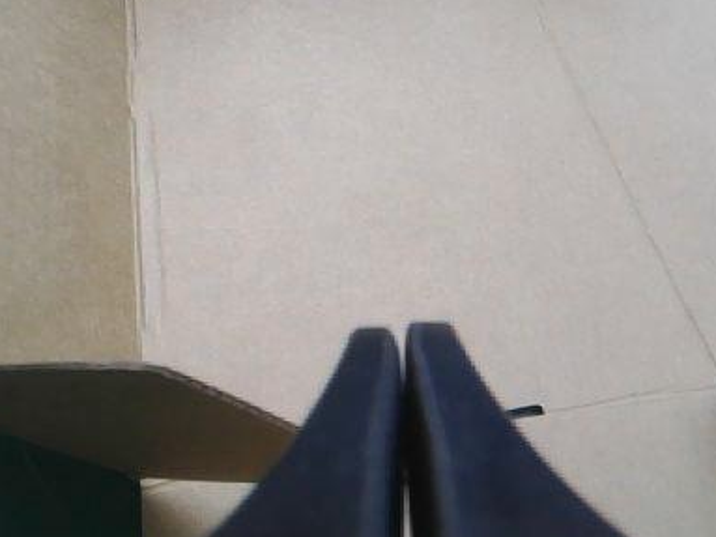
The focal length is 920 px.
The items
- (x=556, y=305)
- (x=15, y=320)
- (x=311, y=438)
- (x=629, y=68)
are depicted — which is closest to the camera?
(x=311, y=438)

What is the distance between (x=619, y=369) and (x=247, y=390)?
0.120 m

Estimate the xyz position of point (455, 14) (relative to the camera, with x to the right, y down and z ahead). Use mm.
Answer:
(43, -113, 402)

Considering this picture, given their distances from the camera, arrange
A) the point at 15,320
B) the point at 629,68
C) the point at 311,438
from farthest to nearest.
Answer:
the point at 629,68
the point at 15,320
the point at 311,438

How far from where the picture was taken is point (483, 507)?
78 mm

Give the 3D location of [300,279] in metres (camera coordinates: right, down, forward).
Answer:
(-0.020, 0.004, 0.320)

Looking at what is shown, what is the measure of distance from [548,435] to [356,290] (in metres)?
0.078

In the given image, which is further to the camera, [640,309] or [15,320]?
[640,309]

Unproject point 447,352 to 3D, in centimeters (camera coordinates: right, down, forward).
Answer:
(1.0, 1.0, 10.9)

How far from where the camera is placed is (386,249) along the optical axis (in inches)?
12.93

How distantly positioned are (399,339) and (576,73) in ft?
0.520

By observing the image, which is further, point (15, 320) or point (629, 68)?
point (629, 68)

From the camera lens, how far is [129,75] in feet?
1.219

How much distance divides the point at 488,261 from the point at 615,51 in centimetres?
13.0

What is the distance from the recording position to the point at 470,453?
8.7cm

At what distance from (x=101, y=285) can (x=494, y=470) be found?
0.784 ft

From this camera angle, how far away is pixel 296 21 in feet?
1.293

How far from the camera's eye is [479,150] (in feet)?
1.167

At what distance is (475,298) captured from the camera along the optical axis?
31.8 centimetres

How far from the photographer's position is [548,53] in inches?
15.32

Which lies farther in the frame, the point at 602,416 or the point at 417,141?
the point at 417,141

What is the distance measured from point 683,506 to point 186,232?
0.599 ft

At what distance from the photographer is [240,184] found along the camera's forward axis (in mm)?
342
